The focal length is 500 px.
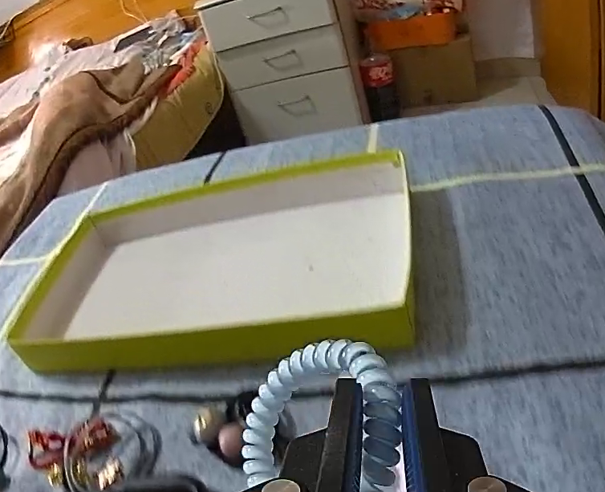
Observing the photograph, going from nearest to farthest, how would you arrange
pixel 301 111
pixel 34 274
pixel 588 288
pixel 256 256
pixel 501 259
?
pixel 588 288, pixel 501 259, pixel 256 256, pixel 34 274, pixel 301 111

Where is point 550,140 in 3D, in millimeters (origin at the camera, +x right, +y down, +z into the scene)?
(193, -87, 350)

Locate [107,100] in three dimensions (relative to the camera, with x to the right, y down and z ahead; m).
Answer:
(-0.528, -0.384, 1.207)

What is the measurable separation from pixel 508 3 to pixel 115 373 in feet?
5.764

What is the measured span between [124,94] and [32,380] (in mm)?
1152

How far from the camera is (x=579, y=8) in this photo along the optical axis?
88.0 centimetres

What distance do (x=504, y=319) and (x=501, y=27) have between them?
168.9 centimetres

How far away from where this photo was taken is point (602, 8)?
784mm

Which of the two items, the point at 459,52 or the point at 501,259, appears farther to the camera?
the point at 459,52

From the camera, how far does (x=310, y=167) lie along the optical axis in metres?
0.355

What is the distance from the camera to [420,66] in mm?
1530

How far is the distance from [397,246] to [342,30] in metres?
1.172

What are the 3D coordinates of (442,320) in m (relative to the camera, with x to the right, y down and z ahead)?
(0.072, 0.039, 0.247)

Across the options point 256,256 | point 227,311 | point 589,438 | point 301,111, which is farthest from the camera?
point 301,111

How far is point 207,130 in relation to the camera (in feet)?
4.813

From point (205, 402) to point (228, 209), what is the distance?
172 mm

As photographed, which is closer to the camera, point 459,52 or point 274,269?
point 274,269

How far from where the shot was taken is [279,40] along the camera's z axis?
4.371 ft

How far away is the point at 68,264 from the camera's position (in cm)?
37.9

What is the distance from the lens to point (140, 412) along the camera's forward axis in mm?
259

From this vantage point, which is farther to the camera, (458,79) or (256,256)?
(458,79)

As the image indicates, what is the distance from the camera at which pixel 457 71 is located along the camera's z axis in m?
1.523

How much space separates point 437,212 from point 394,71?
4.520ft
